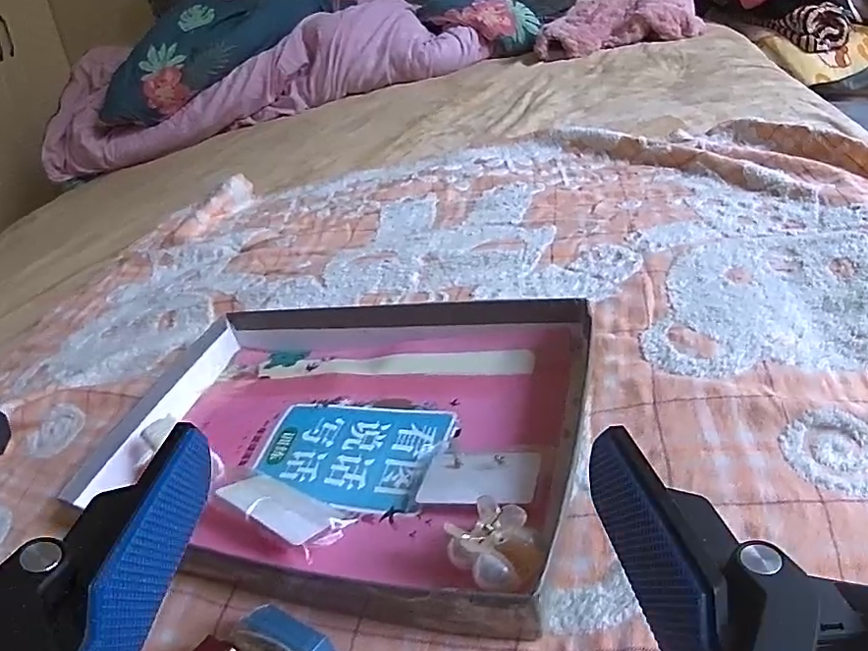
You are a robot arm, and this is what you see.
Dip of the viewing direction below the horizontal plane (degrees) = 32°
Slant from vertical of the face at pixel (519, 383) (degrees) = 88°
